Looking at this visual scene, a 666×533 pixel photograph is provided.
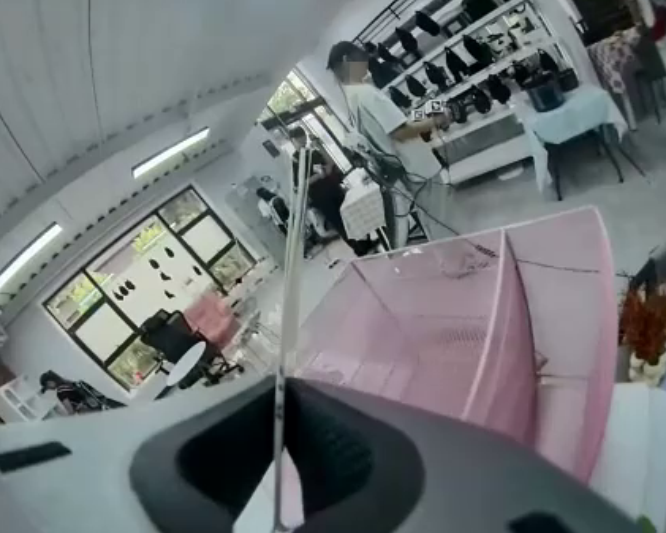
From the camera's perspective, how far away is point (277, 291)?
12.433ft

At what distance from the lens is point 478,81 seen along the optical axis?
1.74m

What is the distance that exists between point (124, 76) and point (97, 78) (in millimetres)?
264

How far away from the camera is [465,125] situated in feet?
6.88

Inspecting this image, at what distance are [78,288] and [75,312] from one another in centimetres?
40.7

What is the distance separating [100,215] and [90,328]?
74.76 inches

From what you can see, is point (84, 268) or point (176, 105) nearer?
point (176, 105)

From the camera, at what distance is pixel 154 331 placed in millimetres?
2301

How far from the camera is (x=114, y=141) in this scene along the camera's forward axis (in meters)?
1.65

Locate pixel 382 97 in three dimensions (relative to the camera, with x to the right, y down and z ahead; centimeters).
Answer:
(27.2, -83.7, 105.8)

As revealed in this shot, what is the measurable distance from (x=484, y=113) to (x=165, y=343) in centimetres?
420.2

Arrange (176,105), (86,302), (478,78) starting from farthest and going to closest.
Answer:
(86,302), (176,105), (478,78)

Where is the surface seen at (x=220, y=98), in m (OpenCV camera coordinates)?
(-1.406, -2.254, 2.541)

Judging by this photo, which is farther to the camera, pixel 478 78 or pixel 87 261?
pixel 87 261

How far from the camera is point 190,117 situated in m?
2.33

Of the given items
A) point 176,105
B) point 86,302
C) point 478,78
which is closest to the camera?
point 478,78

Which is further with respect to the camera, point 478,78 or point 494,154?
point 494,154

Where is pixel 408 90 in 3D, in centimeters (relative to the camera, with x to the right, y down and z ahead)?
(83.8, -177.3, 212.7)

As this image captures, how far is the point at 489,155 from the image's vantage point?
2.48 meters

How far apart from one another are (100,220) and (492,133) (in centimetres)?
572.3

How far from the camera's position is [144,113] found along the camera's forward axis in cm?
177.1

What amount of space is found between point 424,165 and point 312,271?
2621mm

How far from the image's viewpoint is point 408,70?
197.6 cm
